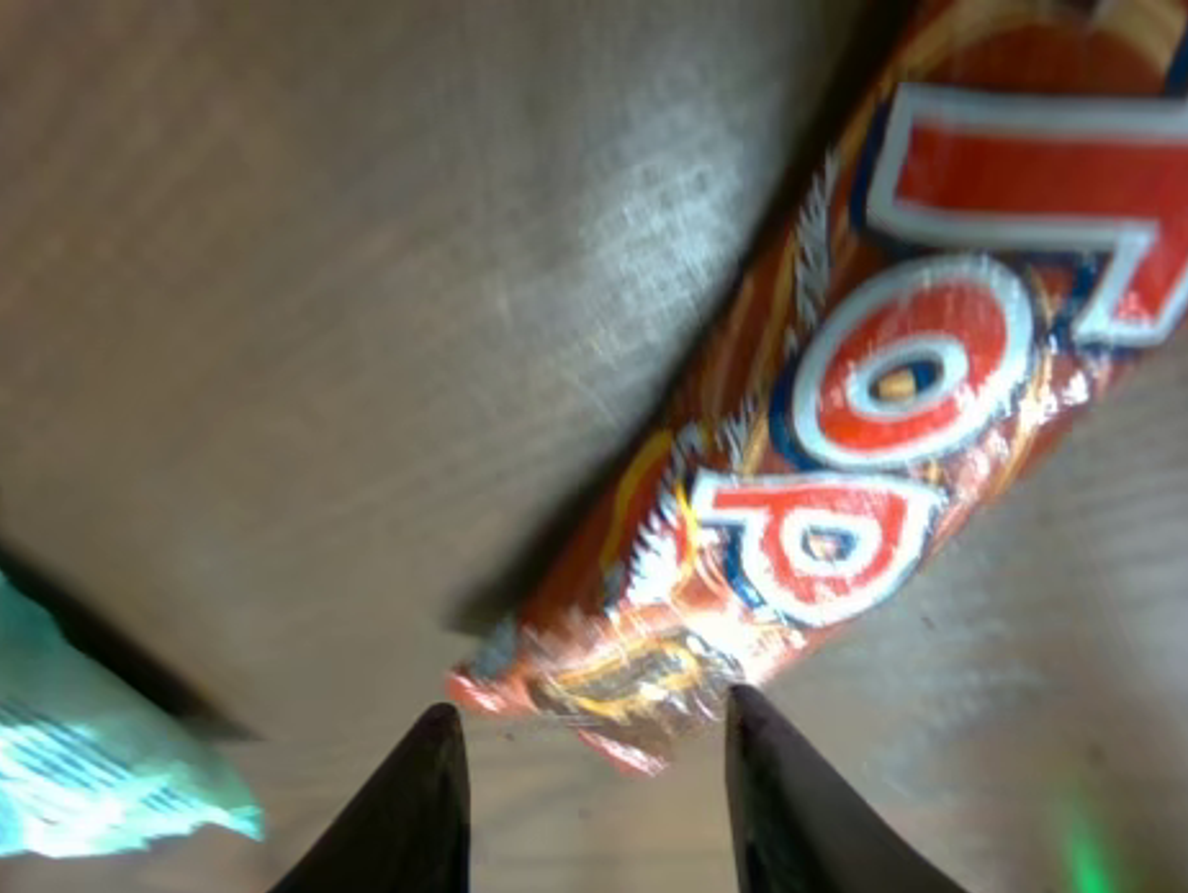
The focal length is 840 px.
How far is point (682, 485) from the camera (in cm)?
10.9
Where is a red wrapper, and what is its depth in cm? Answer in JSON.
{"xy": [1089, 155], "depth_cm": 6.9}
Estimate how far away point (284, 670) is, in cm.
19.9
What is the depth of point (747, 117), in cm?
9.2
